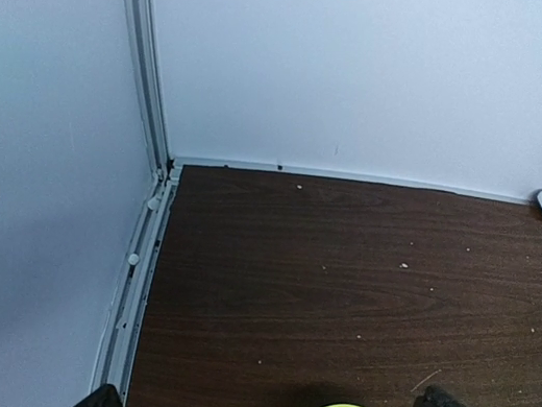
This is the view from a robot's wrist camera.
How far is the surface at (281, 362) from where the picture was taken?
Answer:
The surface at (281, 362) lies at roughly 38.3 centimetres from the camera.
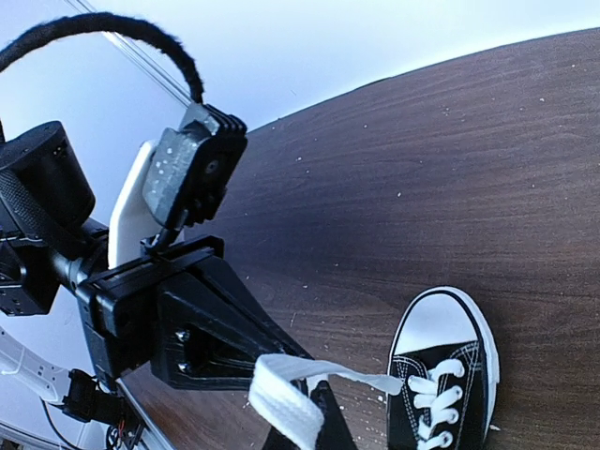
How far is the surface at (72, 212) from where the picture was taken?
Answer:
The surface at (72, 212) lies at roughly 15.5 centimetres from the camera.
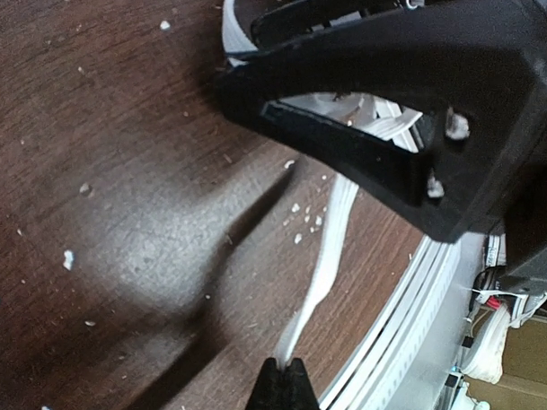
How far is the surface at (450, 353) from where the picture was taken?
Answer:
The surface at (450, 353) lies at roughly 47.0 centimetres from the camera.
